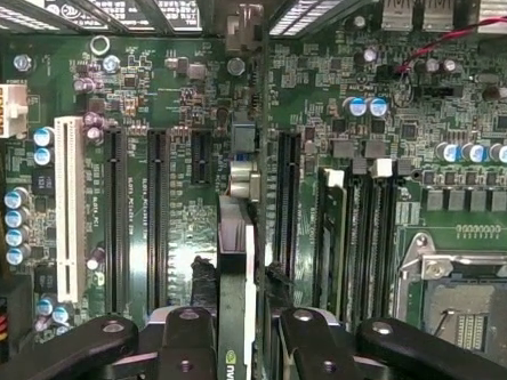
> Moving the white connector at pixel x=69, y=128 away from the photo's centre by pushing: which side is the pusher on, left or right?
Right
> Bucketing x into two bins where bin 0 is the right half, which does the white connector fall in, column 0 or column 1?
Column 1
